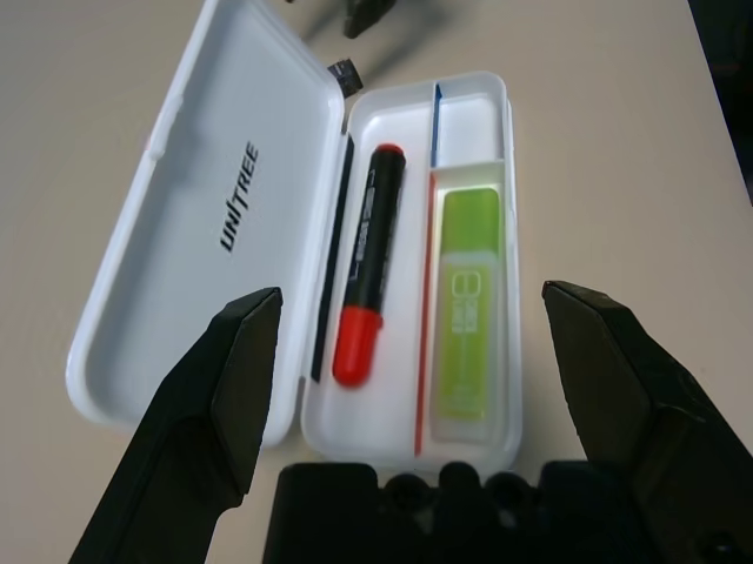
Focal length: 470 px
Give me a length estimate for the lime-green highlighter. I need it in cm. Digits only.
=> 10.9
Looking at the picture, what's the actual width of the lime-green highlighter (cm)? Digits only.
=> 2.5
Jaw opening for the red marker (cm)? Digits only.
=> 1.7
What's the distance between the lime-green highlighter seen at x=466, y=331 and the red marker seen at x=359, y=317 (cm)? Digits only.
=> 4.5
